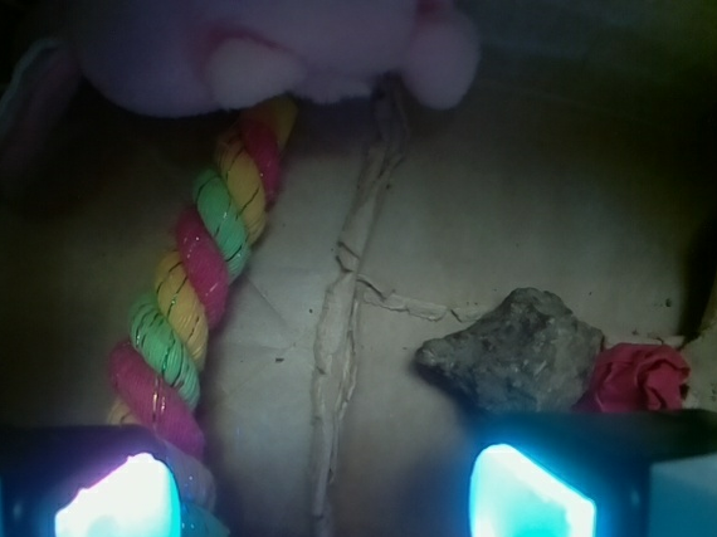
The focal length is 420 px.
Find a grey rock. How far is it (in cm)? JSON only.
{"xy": [526, 357], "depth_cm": 9.0}
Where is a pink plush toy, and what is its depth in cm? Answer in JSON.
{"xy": [160, 57], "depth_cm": 7.8}
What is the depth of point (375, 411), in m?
0.114
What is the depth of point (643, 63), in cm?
11.1
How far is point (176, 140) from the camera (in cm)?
11.7
